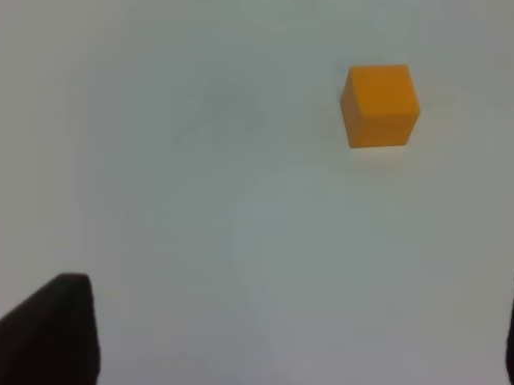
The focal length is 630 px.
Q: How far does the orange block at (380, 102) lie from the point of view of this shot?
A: ~37.9 cm
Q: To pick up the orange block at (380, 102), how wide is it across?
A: ~4.9 cm
